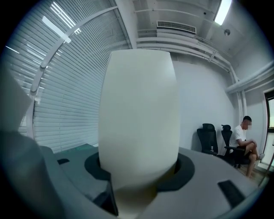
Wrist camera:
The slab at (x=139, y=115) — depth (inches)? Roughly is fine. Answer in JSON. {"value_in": 3}
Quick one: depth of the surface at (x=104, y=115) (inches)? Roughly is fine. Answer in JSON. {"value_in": 3}
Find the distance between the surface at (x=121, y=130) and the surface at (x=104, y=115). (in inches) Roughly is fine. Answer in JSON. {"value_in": 1}
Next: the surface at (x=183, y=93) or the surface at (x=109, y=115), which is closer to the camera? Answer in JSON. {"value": "surface at (x=109, y=115)"}
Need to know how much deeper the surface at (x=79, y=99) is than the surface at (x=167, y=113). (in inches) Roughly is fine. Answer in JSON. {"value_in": 11}
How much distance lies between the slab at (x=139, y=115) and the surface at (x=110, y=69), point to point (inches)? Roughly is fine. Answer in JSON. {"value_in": 3}
